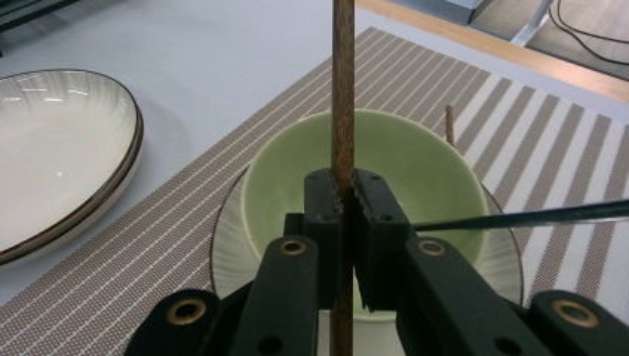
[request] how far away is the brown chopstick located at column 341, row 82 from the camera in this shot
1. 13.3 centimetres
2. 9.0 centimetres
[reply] 2. 9.0 centimetres
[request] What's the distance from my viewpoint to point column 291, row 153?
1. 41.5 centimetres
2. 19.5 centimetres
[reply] 2. 19.5 centimetres
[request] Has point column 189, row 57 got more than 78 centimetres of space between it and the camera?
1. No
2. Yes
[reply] 1. No
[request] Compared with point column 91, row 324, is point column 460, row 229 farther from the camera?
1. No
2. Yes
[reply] 1. No
